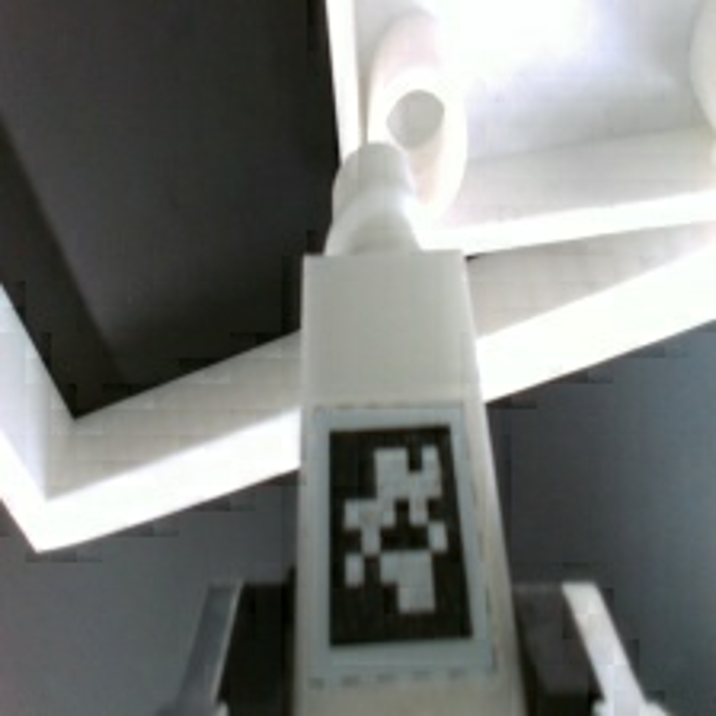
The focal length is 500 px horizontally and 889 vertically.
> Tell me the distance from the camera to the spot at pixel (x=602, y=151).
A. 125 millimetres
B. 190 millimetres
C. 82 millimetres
B
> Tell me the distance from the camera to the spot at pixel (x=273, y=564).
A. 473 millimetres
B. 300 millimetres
B
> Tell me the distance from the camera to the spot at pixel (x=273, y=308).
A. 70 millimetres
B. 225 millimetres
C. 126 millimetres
B
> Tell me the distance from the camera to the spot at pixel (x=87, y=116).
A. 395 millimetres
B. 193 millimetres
B
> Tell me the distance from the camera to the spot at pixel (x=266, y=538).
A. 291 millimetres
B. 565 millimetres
A
